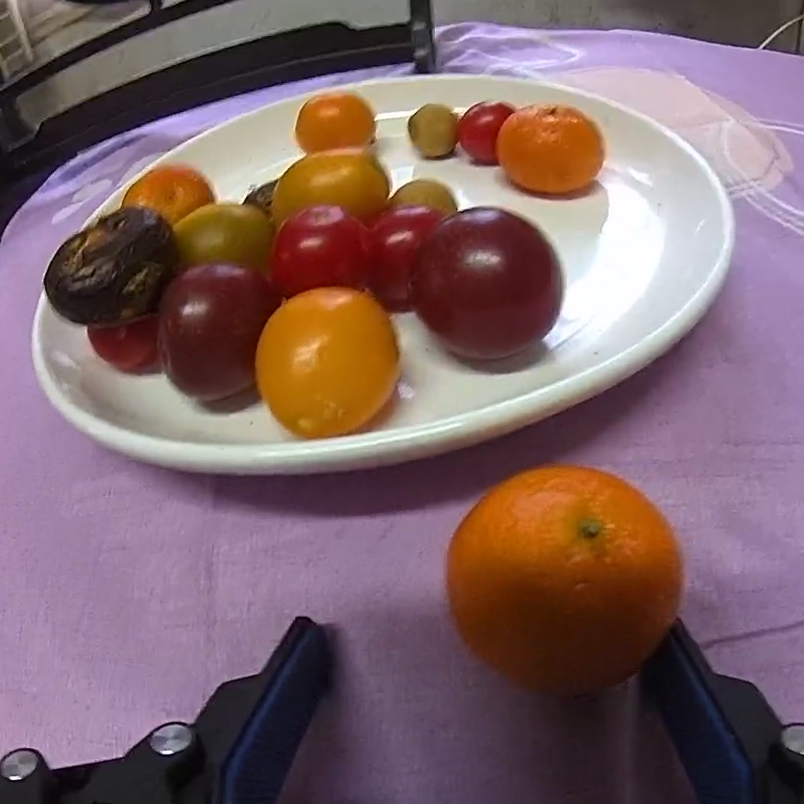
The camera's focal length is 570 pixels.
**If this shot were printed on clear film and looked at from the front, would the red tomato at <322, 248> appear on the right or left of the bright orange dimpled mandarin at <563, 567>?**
Left.

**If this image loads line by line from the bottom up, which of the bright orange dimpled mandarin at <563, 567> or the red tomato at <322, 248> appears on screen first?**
The bright orange dimpled mandarin.

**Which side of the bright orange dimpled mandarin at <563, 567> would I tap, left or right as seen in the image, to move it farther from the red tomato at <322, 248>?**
Left.

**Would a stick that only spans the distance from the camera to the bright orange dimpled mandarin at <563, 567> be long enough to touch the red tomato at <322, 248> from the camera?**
No.

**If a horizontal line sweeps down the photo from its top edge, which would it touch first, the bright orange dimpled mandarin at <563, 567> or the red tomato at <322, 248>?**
The red tomato.

